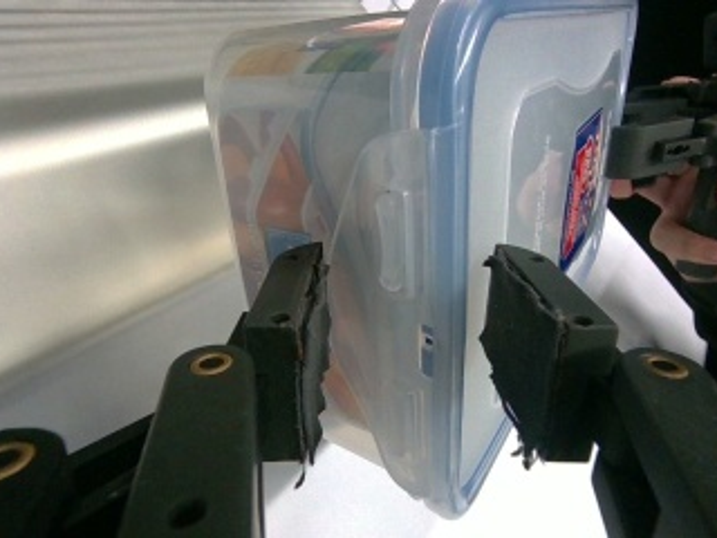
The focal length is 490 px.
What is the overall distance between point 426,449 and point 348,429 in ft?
0.126

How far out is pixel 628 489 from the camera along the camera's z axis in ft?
0.220

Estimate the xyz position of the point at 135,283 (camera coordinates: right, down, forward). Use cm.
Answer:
(-7.9, 0.5, 17.3)

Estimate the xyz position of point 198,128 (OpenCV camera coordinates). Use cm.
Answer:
(-7.4, -6.5, 22.5)

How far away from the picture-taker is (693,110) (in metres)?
0.258

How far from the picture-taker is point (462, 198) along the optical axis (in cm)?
8.9

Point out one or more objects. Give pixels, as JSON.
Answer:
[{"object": "box", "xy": [494, 144]}]

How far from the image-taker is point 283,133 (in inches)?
4.38

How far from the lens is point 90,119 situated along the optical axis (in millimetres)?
196

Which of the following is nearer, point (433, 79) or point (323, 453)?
point (433, 79)

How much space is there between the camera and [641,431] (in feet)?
0.198

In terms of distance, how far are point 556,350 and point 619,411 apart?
12mm

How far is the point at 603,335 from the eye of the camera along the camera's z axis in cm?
7.3

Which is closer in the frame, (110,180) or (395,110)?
(395,110)

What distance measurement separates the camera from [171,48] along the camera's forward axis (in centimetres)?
24.3

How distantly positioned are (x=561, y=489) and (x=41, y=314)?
25.0cm

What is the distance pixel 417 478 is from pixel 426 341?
46 millimetres

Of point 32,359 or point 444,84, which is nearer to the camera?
point 444,84
